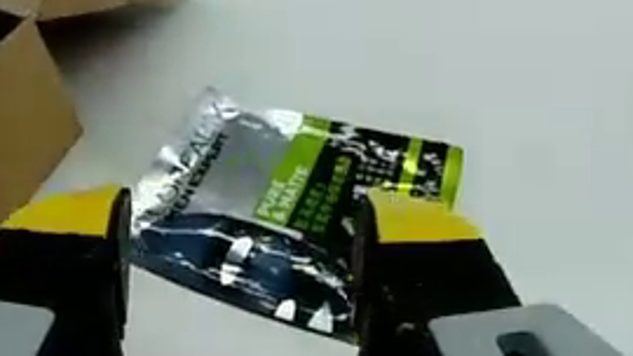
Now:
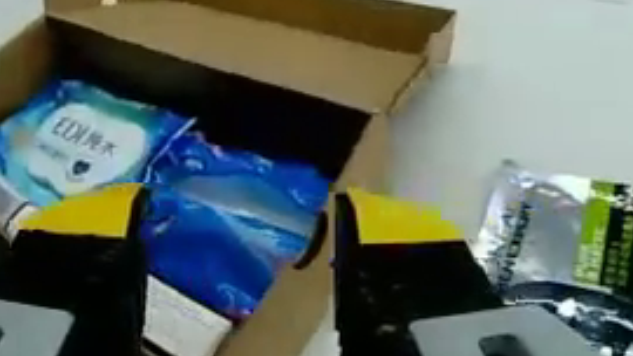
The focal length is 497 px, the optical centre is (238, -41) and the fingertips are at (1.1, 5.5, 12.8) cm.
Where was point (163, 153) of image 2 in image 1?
out of view
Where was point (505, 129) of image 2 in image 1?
[227, 60]
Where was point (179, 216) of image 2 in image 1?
out of view
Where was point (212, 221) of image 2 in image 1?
out of view
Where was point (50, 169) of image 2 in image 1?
out of view
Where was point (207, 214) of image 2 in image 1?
out of view
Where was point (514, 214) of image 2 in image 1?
[206, 143]
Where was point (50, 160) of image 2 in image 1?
out of view
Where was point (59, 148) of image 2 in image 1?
out of view
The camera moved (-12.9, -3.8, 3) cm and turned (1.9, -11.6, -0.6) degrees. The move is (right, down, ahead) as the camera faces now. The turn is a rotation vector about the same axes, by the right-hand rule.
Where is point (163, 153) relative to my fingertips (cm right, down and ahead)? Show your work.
In image 1: out of view, so can't triangulate
Estimated depth ≈ 28.5 cm
Right of the camera ≈ -4.6 cm
Down from the camera ≈ 11.8 cm
Offset = (right, down, depth) - fingertips = (-4.6, 11.8, 28.5) - (1.1, 5.5, 12.8) = (-5.7, 6.3, 15.7) cm
Would closing now pinch that exact spot? no
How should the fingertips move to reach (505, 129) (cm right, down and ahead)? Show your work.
In image 1: (227, 60)
Lens distortion: too large to triangulate
Estimated depth ≈ 29.3 cm
Right of the camera ≈ 18.4 cm
Down from the camera ≈ 11.7 cm
Offset = (right, down, depth) - fingertips = (18.4, 11.7, 29.3) - (1.1, 5.5, 12.8) = (17.3, 6.2, 16.5) cm
Would closing now pinch that exact spot? no
